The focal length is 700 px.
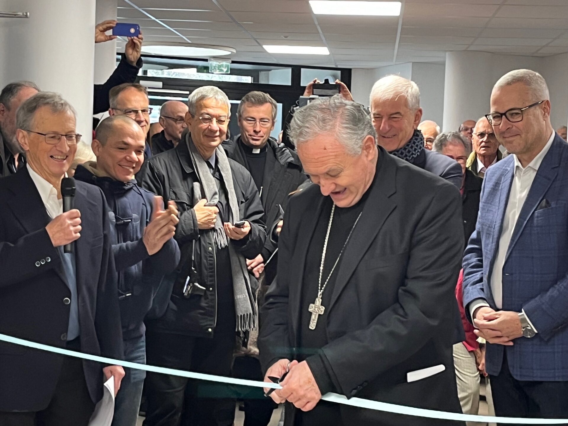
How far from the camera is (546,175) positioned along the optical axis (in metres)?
1.84

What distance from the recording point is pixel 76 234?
1832 millimetres

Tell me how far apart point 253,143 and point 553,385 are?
1.37 meters

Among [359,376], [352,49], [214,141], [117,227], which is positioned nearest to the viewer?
[359,376]

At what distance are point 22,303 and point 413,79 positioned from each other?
8698mm

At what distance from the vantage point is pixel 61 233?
180 centimetres

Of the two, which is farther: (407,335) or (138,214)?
(138,214)

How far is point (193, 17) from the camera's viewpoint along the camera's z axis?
274 inches

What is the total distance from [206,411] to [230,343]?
25 cm

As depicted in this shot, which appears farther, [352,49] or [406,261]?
[352,49]

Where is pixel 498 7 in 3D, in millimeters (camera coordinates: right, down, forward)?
(1779, -1706, 5832)

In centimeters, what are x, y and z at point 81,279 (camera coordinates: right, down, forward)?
(-53, 18, 185)

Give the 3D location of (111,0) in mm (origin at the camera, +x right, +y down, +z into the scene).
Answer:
(-1418, -1755, 5793)

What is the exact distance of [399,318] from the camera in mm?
1482

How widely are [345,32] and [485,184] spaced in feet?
18.9

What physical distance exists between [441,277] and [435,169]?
0.71m

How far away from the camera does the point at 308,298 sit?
1602 millimetres

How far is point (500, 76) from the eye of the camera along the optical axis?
838cm

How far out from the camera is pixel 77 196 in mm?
1862

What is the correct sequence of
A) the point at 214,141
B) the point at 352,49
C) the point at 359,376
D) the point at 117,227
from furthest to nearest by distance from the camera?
the point at 352,49, the point at 214,141, the point at 117,227, the point at 359,376

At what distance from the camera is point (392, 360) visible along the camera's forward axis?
1.49m

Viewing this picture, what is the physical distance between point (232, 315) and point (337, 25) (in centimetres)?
532

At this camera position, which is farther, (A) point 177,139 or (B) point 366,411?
(A) point 177,139
